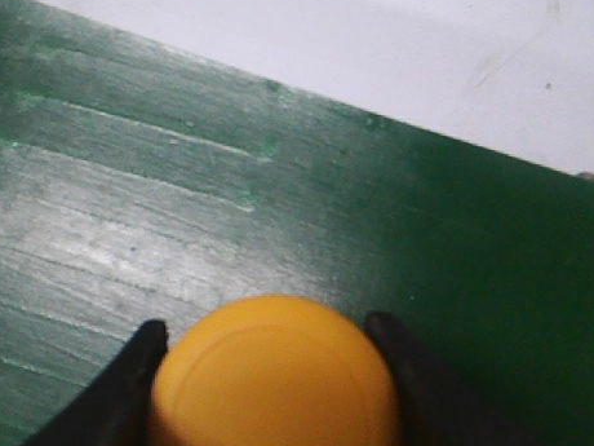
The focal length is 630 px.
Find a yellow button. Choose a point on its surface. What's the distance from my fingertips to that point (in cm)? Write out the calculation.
Where the fingertips would meet: at (274, 366), depth ≈ 11.7 cm
Yellow button: at (274, 418), depth ≈ 8.7 cm
Ahead = object depth - fingertip depth = 8.7 - 11.7 = -3.0 cm
Right of the fingertips ≈ 0.0 cm
Down from the fingertips ≈ -0.1 cm
Distance = √(ahead² + right² + down²) = √((-3.0)² + 0.0² + (-0.1)²) = 3.0 cm
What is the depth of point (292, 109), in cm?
17.6
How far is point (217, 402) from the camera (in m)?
0.088
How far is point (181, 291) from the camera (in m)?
0.167
